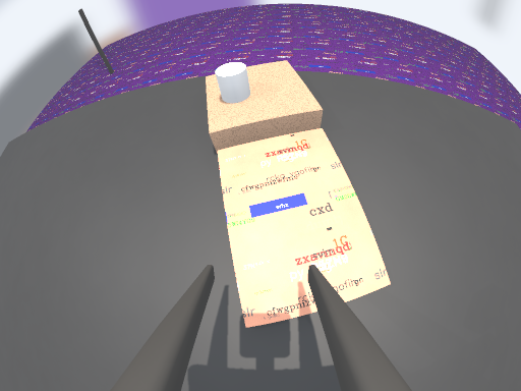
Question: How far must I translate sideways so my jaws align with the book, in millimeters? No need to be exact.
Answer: 29 mm right.

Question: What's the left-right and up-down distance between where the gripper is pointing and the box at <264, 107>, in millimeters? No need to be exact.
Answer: 3 mm right and 118 mm up.

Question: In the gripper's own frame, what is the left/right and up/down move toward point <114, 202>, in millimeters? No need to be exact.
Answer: 186 mm left and 13 mm up.

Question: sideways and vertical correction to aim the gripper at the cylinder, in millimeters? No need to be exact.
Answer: 30 mm left and 145 mm up.

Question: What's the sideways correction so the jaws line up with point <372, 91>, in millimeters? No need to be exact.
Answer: 181 mm right.

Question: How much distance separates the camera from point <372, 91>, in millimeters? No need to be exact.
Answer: 285 mm.

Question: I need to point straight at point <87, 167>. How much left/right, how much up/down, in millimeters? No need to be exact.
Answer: 287 mm left and 57 mm up.

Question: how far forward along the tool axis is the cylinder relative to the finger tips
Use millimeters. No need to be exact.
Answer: 124 mm.

